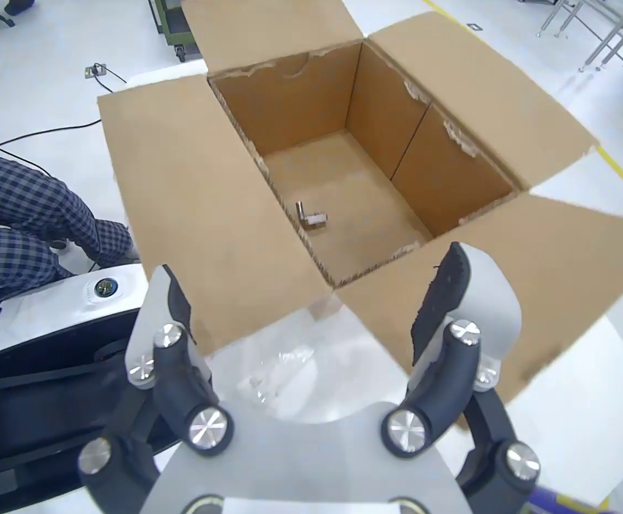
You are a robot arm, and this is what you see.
<question>Please tell me the depth of the surface at x=555, y=443 as seen from the camera. In metres, please. Reply in plain English.</question>
<answer>The camera is 0.309 m from the surface at x=555, y=443.</answer>
<question>Which is further off, the surface at x=130, y=283 or the surface at x=174, y=153? Reply in plain English.</question>
<answer>The surface at x=130, y=283 is the more distant one.</answer>
<question>If I'm looking through this camera, how far away is the surface at x=69, y=4, in metres? Reply in plain English.</question>
<answer>Its depth is about 1.576 m.</answer>
<question>So how much further back is the surface at x=441, y=194 than the surface at x=173, y=281, then, in metres? Reply in plain English.</question>
<answer>About 0.247 m further away.</answer>
<question>Give me the range from the camera to the surface at x=125, y=485. In metres, please. Reply in plain English.</question>
<answer>Roughly 0.059 m.</answer>
<question>Roughly how far is the surface at x=174, y=153 from the surface at x=69, y=4 in the actual scene, in metres? Reply in plain English.</question>
<answer>Roughly 2.676 m in a straight line.</answer>
